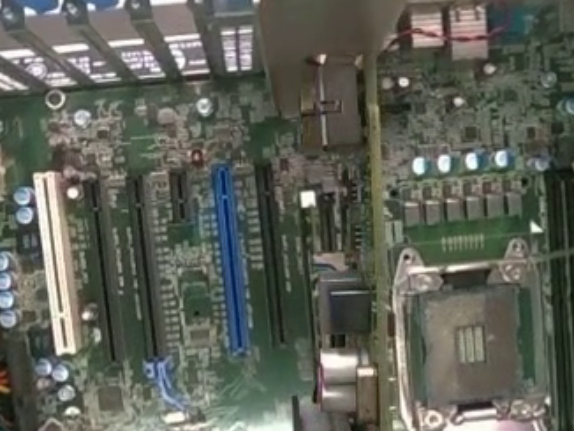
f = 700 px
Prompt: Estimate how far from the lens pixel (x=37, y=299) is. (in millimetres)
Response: Roughly 335 millimetres from the viewpoint.

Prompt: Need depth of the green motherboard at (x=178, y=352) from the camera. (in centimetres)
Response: 33.8 centimetres from the camera.

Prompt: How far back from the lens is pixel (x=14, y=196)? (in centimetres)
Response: Maybe 32.9 centimetres.

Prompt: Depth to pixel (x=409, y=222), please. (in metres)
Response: Pixel (x=409, y=222) sits about 0.340 metres away.

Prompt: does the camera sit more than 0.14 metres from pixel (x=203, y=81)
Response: yes

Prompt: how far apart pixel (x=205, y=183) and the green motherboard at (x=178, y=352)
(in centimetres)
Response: Around 8.4 centimetres.

